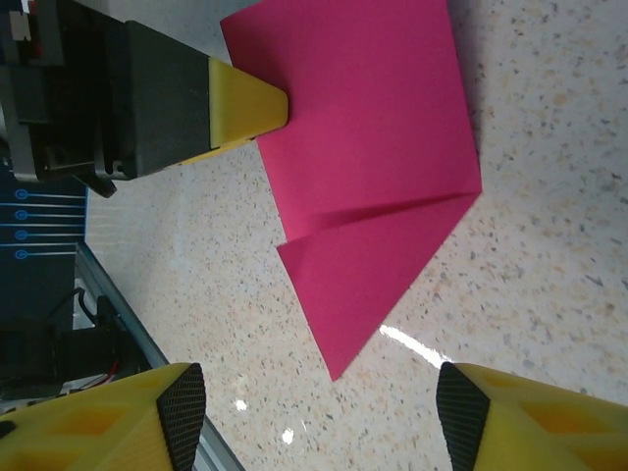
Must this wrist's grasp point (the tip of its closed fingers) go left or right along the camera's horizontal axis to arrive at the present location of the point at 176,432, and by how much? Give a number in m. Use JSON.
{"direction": "left", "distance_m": 0.029}

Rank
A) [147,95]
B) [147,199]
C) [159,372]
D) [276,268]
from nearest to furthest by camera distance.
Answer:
1. [159,372]
2. [147,95]
3. [276,268]
4. [147,199]

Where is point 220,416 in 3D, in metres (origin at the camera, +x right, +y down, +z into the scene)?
(-0.079, 0.147, 0.318)

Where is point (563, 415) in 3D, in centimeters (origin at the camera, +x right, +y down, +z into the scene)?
(4.4, 3.1, 6.8)

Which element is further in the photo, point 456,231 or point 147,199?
point 147,199

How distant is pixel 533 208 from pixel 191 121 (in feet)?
0.442

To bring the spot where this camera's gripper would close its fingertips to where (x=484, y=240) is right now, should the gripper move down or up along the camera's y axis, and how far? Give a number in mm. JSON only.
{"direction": "up", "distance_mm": 34}

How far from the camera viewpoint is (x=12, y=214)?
0.662 meters

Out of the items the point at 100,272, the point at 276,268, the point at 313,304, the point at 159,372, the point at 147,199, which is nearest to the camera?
the point at 159,372

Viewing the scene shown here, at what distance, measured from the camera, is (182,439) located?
7.9 cm

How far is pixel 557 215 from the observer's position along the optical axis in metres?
0.133

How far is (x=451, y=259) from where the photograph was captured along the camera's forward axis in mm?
163

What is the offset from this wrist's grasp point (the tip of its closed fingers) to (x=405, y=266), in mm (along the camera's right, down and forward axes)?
(40, -22, 82)

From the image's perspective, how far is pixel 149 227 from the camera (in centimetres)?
43.5

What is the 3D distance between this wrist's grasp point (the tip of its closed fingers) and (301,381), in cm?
15.5

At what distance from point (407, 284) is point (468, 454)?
0.105 metres

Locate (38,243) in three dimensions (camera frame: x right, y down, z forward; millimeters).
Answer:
(-509, 8, 699)

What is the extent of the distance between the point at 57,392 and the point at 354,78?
484 mm

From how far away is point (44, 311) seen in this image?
2.422ft

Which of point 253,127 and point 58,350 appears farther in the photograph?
point 58,350

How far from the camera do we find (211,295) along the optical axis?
325mm

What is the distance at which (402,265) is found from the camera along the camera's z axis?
17.6 centimetres

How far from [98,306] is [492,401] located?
62.8 centimetres

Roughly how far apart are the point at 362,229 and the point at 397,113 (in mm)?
53

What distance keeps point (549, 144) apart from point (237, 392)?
263 millimetres

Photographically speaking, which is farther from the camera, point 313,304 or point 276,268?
point 276,268

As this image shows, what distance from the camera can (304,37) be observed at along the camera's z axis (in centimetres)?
16.7
